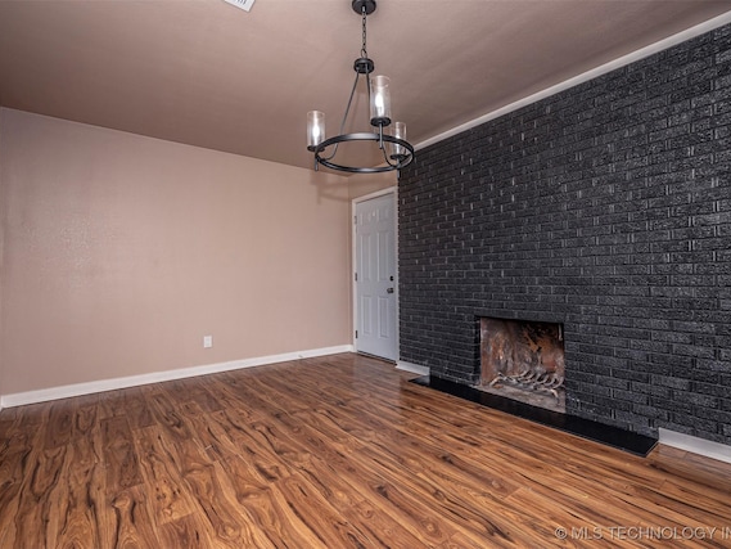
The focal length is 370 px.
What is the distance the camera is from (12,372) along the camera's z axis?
10.8 feet

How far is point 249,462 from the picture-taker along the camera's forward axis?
218 cm

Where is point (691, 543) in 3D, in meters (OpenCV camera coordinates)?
(1.29, 1.06, 1.42)

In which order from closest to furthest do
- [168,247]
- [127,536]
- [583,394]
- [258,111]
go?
[127,536] → [583,394] → [258,111] → [168,247]

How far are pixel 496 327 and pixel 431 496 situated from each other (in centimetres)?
201

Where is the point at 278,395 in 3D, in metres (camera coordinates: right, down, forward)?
(-0.78, 1.09, 3.38)

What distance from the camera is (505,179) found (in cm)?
312

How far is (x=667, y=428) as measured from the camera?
2.21 metres

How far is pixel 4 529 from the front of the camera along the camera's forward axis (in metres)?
1.66

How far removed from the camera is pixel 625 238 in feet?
7.86

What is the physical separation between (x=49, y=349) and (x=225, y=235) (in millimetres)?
1887

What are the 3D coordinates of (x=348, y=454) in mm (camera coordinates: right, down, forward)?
(-96, 1076, 2232)

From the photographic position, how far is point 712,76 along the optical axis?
204cm

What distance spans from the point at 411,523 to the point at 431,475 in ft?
1.34

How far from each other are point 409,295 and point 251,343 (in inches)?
78.2

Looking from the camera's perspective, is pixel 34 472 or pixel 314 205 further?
pixel 314 205

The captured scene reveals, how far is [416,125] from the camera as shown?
3581 mm

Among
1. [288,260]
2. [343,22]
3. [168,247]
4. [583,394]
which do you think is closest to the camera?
[343,22]

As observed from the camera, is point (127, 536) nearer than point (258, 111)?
Yes

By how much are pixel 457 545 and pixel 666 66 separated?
2.88m

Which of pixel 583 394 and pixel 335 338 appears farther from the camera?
pixel 335 338

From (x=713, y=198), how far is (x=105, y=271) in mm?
4790

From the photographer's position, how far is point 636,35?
86.5 inches
